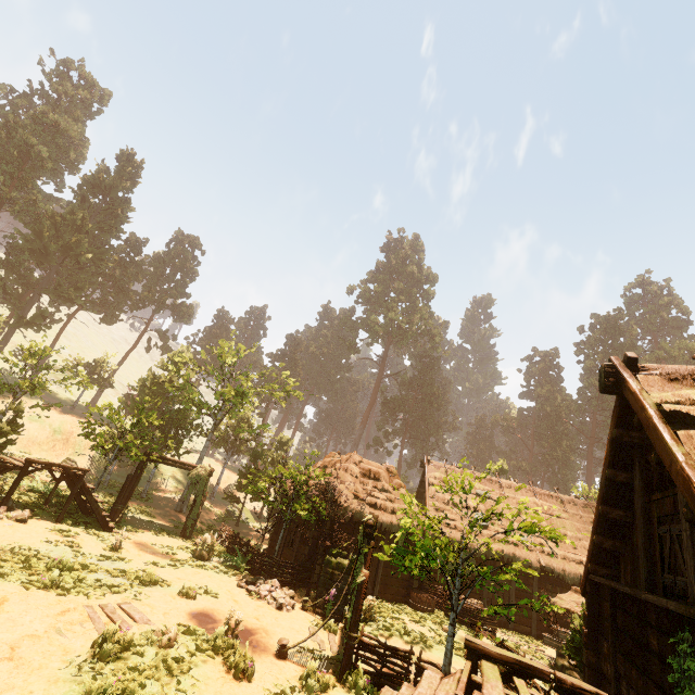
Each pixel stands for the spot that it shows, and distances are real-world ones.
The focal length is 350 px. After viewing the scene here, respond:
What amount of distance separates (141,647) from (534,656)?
50.2 feet

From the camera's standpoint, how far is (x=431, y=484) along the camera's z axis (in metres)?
23.1

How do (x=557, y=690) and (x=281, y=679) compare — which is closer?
(x=557, y=690)

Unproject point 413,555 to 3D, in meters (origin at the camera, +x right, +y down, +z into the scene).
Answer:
(1.29, 4.09, 6.83)

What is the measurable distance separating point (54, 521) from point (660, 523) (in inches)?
747

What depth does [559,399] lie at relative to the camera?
5688cm

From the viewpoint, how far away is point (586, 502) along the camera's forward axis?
77.2 feet

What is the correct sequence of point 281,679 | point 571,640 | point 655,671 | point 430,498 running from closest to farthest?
point 655,671 < point 281,679 < point 571,640 < point 430,498

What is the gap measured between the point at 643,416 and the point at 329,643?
10464 millimetres

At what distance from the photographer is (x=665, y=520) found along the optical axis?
20.6 feet

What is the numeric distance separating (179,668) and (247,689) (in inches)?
58.4

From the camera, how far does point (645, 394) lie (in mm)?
6113

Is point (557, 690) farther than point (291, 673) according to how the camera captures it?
No

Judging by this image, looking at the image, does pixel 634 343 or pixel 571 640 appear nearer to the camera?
pixel 571 640

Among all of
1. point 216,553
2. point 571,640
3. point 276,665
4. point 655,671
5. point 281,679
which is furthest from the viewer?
point 216,553

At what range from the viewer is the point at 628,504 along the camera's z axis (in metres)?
7.95

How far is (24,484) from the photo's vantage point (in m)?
15.6

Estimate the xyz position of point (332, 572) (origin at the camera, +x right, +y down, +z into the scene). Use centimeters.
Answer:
(-56, 855, 1318)

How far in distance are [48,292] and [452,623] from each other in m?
49.5

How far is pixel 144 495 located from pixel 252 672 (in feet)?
78.4

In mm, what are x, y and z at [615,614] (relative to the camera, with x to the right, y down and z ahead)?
(5516, 5493, 7160)

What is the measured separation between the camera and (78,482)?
14156 millimetres

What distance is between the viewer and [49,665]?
6.18 meters
